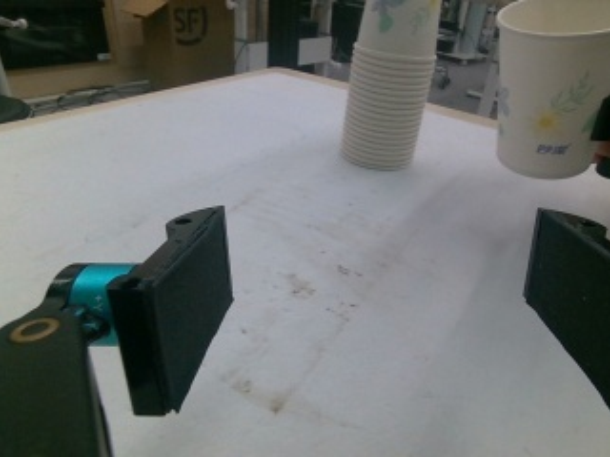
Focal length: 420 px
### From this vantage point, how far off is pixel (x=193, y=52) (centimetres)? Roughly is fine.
243 cm

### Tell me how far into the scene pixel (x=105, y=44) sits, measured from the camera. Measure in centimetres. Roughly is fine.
253 cm

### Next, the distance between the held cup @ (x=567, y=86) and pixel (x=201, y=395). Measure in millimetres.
218 mm

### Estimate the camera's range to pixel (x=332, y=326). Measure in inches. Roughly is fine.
8 in

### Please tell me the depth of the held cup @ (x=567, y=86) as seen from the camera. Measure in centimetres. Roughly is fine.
19 cm

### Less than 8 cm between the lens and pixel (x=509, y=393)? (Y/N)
N

